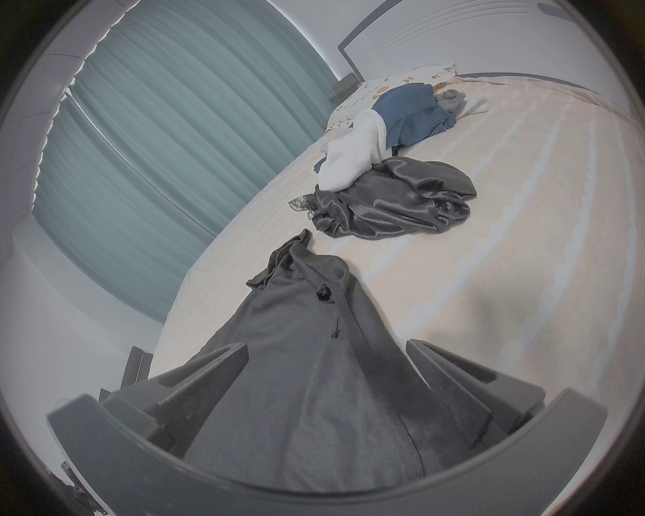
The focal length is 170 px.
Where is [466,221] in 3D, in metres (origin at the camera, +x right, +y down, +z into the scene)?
(0.156, -0.040, 0.153)

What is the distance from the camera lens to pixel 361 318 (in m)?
0.155

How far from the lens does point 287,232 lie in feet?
1.284

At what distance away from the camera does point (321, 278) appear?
209mm

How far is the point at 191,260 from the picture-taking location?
1.495 meters

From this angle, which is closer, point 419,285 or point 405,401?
point 405,401

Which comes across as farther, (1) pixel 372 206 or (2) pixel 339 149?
(2) pixel 339 149

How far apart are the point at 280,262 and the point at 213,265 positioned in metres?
0.591

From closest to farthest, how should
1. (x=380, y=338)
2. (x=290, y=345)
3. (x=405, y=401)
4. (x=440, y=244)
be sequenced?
(x=405, y=401), (x=380, y=338), (x=440, y=244), (x=290, y=345)

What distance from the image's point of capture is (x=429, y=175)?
0.523ft

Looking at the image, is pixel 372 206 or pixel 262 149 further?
pixel 262 149

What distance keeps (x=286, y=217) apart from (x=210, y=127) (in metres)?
1.262

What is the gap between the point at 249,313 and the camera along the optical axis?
284 millimetres

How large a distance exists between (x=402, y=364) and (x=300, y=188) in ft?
1.759

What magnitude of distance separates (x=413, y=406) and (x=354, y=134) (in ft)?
1.117

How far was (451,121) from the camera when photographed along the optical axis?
25.2 cm

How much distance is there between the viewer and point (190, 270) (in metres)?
1.168

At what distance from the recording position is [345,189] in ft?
0.877

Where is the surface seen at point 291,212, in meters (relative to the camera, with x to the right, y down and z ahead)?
(-0.085, -0.124, 0.460)

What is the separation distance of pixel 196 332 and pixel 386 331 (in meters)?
0.522

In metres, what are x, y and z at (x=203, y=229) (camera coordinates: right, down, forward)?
(-1.080, -0.259, 1.377)

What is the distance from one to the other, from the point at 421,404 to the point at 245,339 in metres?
0.255

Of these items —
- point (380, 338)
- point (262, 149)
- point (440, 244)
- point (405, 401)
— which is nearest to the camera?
point (405, 401)
